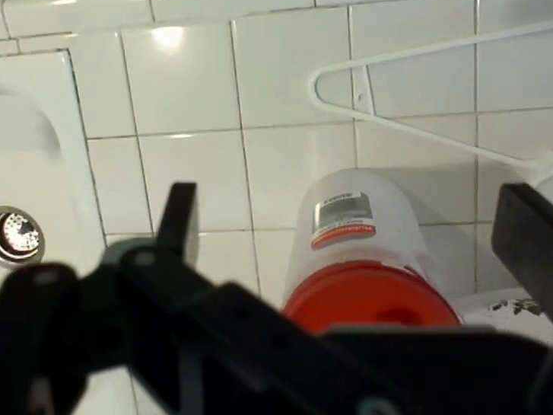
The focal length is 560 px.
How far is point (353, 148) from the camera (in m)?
0.548
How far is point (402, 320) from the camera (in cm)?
32.7
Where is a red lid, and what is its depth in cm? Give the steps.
Pixel: (359, 292)
Edge pixels: (287, 299), (436, 291)
Apparent size = sqrt((436 - 287)**2 + (299 - 291)**2) = 149 px
Actual size ~ 9.0 cm
Distance from the camera = focal length * actual size / apparent size = 560 * 9.0 / 149 = 33.8 cm
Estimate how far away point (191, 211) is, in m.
0.140
